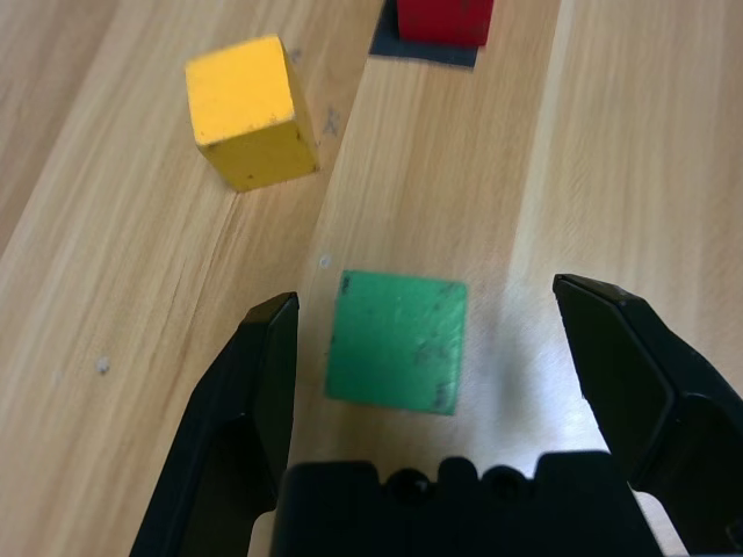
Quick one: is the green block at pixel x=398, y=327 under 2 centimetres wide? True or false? False.
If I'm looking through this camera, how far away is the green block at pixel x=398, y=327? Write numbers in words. Seventeen centimetres.
